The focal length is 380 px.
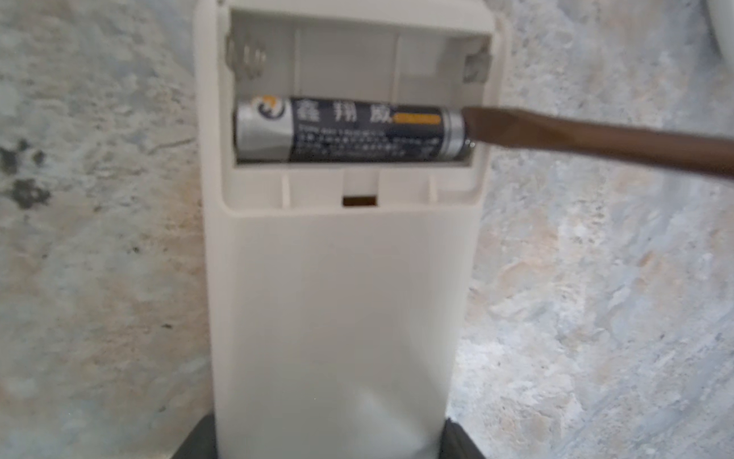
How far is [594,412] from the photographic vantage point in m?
0.15

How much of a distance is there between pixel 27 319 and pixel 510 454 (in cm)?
14.8

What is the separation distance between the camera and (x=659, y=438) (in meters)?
0.17

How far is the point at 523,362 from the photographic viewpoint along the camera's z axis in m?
0.13

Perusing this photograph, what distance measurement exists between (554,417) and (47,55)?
169mm

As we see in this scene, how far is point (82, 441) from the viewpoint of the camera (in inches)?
3.17

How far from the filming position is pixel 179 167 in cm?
6.9

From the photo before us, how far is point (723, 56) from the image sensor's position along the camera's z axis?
0.352ft

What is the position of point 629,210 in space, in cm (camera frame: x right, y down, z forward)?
(7.3, -0.5, 11.8)

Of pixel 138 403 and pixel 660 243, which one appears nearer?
pixel 138 403

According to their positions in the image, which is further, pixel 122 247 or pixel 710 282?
pixel 710 282

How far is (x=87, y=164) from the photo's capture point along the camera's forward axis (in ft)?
0.20

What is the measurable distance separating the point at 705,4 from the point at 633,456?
0.506 feet

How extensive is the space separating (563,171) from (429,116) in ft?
0.17

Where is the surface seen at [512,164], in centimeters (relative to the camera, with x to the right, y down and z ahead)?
(3.4, -1.5, 9.7)

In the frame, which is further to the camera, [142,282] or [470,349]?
[470,349]

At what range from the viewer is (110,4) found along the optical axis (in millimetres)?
56
